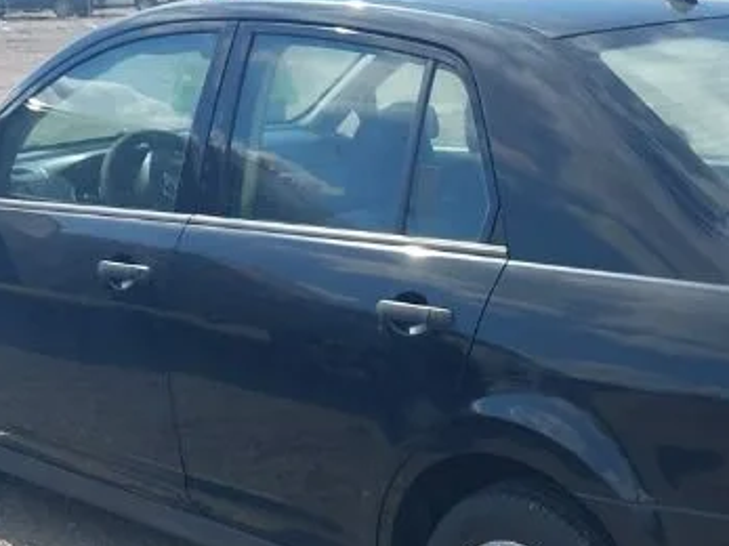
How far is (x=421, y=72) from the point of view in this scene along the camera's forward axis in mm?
3834

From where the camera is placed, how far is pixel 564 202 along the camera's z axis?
3.39m

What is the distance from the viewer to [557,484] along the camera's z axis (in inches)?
131

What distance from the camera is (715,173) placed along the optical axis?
10.9 ft

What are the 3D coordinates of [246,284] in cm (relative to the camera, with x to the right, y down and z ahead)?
(-31, 3, 403)

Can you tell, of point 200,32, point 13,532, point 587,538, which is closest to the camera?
point 587,538

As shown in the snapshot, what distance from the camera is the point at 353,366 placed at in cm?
373

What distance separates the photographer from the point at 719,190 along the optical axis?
3.26m

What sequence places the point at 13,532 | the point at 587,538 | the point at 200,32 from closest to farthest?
1. the point at 587,538
2. the point at 200,32
3. the point at 13,532

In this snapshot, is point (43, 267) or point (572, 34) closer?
point (572, 34)

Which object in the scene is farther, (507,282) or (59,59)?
(59,59)

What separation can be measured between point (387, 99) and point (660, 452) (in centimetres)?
128

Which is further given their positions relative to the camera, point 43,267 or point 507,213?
point 43,267

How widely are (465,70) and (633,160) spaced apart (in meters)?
0.58

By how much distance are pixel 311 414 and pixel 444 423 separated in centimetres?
50

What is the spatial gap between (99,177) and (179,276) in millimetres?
629

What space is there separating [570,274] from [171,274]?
137cm

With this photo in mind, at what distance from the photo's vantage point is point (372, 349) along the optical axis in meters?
3.67

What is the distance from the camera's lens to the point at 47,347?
478 centimetres

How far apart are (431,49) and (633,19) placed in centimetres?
56

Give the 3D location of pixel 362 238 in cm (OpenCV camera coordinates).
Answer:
(0, -9, 380)

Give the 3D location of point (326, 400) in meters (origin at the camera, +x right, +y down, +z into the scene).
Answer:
(-0.09, 0.32, 3.83)

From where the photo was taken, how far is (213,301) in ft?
13.5
